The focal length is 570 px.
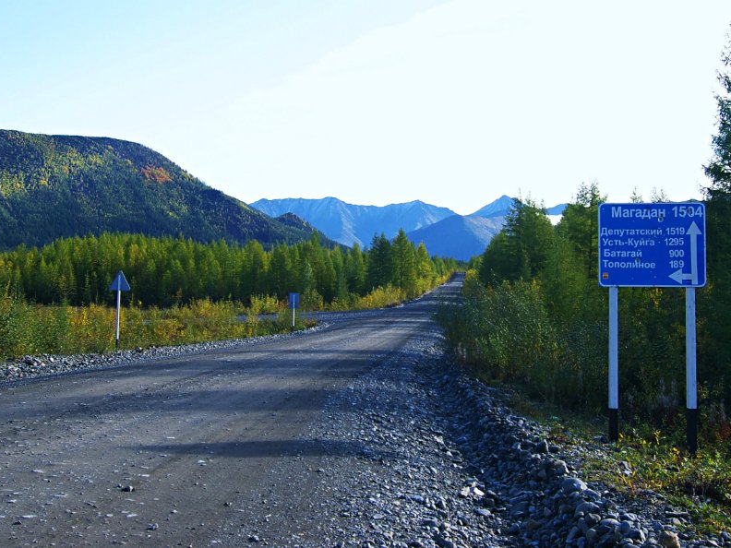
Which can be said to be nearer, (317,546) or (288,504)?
(317,546)

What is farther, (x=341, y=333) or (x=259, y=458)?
(x=341, y=333)

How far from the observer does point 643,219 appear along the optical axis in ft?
26.6

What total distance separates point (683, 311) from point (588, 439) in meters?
6.01

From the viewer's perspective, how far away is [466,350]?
1533 cm

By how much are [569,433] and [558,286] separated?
15.5 metres

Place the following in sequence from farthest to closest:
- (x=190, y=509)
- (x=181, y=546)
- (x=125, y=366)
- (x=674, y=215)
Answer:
(x=125, y=366) → (x=674, y=215) → (x=190, y=509) → (x=181, y=546)

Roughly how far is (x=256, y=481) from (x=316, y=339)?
54.9 ft

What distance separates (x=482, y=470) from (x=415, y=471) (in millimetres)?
1049

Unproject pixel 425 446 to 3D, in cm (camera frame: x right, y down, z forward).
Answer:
(80, 234, 777)

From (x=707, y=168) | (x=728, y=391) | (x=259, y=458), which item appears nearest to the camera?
(x=259, y=458)

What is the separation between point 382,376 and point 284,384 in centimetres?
263

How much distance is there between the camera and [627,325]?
12268 mm

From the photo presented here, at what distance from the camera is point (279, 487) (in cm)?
555

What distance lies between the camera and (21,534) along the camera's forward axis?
4050 mm

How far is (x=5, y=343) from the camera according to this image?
15.3 m

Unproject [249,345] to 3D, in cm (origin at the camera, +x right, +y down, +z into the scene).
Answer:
(-414, 256, 2050)

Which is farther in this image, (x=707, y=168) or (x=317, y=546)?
(x=707, y=168)

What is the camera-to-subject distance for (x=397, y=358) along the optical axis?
1700 cm

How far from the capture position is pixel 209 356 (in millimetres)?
16313

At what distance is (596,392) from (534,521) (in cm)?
607

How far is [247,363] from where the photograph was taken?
586 inches

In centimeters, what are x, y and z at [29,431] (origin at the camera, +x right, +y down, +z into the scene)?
(-415, 194, 707)
